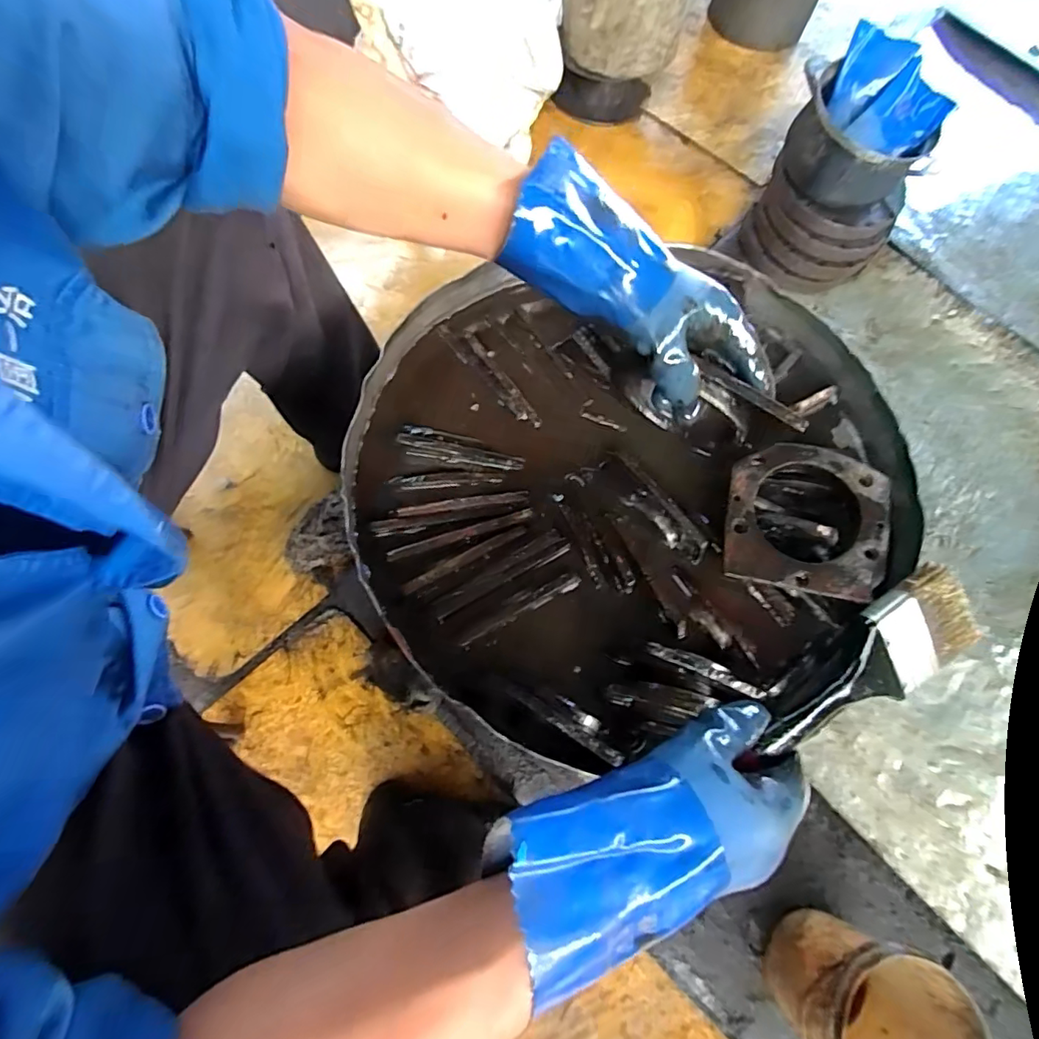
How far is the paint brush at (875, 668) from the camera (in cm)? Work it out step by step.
Edges: (741, 764), (963, 590)
True size across the view ≈ 18.2 cm
Size in the image = √((963 − 741)² + (764 − 590)²) = 282 px
Focal length ≈ 520 px
Depth = focal length × true size / size in the image = 520 × 18.2 / 282 = 33.6 cm
